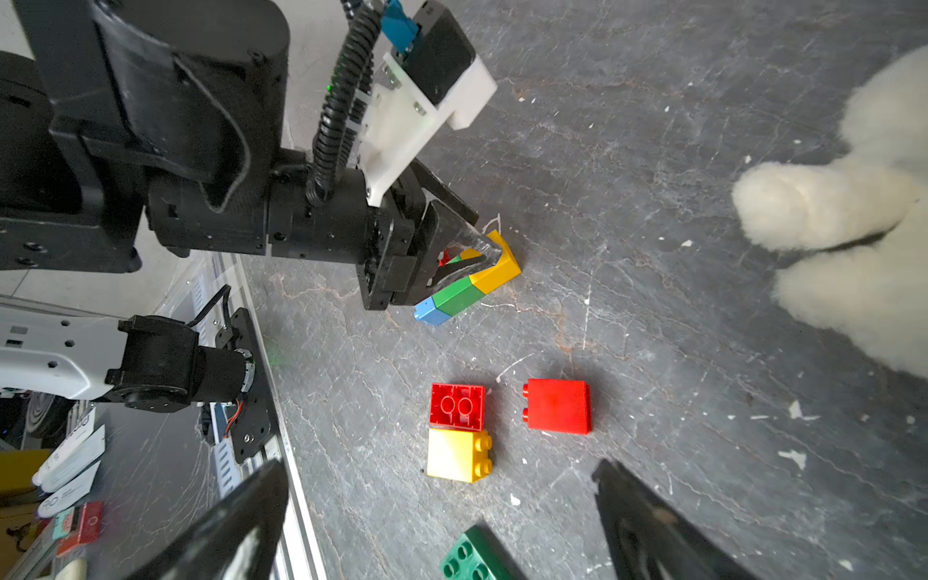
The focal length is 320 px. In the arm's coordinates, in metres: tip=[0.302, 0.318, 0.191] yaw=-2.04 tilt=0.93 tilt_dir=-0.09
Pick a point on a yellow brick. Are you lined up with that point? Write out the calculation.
Yellow brick: at (455, 455)
Spot straight below the gripper: (555, 448)
Gap right in the image ≈ -0.068 m
Gap up in the image ≈ -0.004 m
Image right, in the arm's axes = (cos(yaw), sin(yaw)) = (cos(-2.04), sin(-2.04)) = (-0.452, -0.892)
Image up, in the arm's axes = (-sin(yaw), cos(yaw)) = (0.892, -0.452)
Move = gap right · image right + gap up · image up = -0.068 · (-0.452, -0.892) + (-0.004) · (0.892, -0.452) = (0.027, 0.062) m
New position = tip + move = (0.302, 0.318) + (0.027, 0.062) = (0.329, 0.380) m
Length of the move = √(0.027² + 0.062²) = 0.068 m
Lined up (within 0.02 m)? 0.068 ≥ 0.02, so no
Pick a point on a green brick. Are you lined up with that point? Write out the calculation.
Green brick: at (470, 557)
Spot straight below the gripper: (555, 448)
Gap right in the image ≈ -0.064 m
Gap up in the image ≈ -0.066 m
Image right, in the arm's axes = (cos(yaw), sin(yaw)) = (cos(-2.04), sin(-2.04)) = (-0.452, -0.892)
Image up, in the arm's axes = (-sin(yaw), cos(yaw)) = (0.892, -0.452)
Move = gap right · image right + gap up · image up = -0.064 · (-0.452, -0.892) + (-0.066) · (0.892, -0.452) = (-0.030, 0.087) m
New position = tip + move = (0.302, 0.318) + (-0.030, 0.087) = (0.272, 0.405) m
Length of the move = √((-0.030)² + 0.087²) = 0.092 m
Lined up (within 0.02 m)? 0.092 ≥ 0.02, so no
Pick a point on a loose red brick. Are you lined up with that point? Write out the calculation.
Loose red brick: at (557, 406)
Spot straight below the gripper: (555, 448)
Gap right in the image ≈ 0.009 m
Gap up in the image ≈ 0.026 m
Image right, in the arm's axes = (cos(yaw), sin(yaw)) = (cos(-2.04), sin(-2.04)) = (-0.452, -0.892)
Image up, in the arm's axes = (-sin(yaw), cos(yaw)) = (0.892, -0.452)
Move = gap right · image right + gap up · image up = 0.009 · (-0.452, -0.892) + 0.026 · (0.892, -0.452) = (0.019, -0.020) m
New position = tip + move = (0.302, 0.318) + (0.019, -0.020) = (0.321, 0.298) m
Length of the move = √(0.019² + (-0.020)²) = 0.028 m
Lined up (within 0.02 m)? 0.028 ≥ 0.02, so no
